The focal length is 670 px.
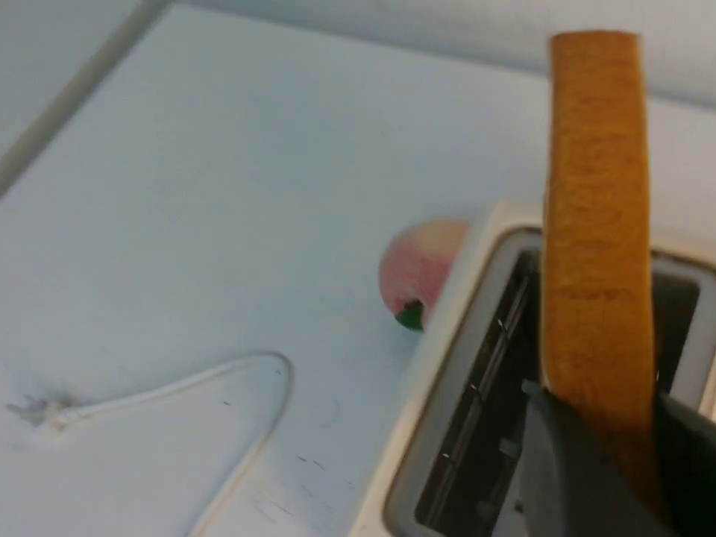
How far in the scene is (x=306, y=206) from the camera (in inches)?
24.79

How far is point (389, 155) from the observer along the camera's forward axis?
633 millimetres

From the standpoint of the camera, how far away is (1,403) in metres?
0.609

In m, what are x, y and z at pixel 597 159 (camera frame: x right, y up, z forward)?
(0.042, 0.019, 0.120)

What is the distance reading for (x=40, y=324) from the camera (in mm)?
653

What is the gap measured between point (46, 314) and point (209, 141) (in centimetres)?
24.5

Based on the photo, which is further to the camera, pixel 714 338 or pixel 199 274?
pixel 199 274

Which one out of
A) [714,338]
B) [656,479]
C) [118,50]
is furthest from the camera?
[118,50]

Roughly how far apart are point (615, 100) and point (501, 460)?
19.2cm

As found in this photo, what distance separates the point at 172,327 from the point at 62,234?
21.7 cm

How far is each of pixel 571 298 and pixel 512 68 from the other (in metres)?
0.569

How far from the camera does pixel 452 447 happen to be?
287 mm

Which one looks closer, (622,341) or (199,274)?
(622,341)

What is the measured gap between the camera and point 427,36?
668mm

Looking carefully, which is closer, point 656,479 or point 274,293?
point 656,479

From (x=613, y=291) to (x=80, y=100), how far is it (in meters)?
0.881

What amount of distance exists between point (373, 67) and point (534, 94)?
178mm

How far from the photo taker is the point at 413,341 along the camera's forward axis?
515 millimetres

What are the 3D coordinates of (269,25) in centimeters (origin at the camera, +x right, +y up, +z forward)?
(-10.6, 29.2, 81.8)

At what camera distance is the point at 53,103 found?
87.5 cm

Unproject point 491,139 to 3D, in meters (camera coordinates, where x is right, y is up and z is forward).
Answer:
(0.118, 0.113, 0.604)

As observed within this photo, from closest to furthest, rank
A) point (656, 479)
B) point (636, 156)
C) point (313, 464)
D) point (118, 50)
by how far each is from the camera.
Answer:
1. point (656, 479)
2. point (636, 156)
3. point (313, 464)
4. point (118, 50)

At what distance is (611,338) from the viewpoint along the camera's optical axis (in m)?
0.109
